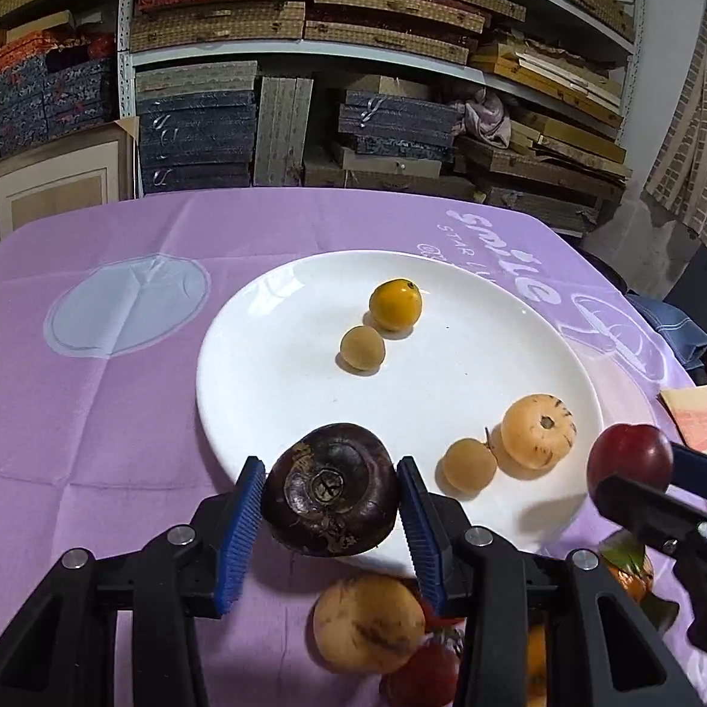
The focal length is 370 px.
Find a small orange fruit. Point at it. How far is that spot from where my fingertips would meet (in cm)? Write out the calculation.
Where the fingertips would meet: pixel (331, 468), depth ≈ 13.1 cm
Small orange fruit: pixel (394, 303), depth ≈ 25.0 cm
Ahead = object depth − fingertip depth = 25.0 − 13.1 = 11.9 cm
Right of the fingertips ≈ 4.3 cm
Down from the fingertips ≈ -8.2 cm
Distance = √(ahead² + right² + down²) = √(11.9² + 4.3² + (-8.2)²) = 15.1 cm
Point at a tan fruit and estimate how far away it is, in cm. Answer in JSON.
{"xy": [368, 623], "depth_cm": 11.0}
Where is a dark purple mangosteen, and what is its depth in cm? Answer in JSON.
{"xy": [332, 489], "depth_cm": 10.8}
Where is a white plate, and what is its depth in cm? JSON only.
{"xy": [269, 376], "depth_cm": 22.8}
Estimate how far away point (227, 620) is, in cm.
13.5
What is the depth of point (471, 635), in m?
0.052
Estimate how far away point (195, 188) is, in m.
1.094
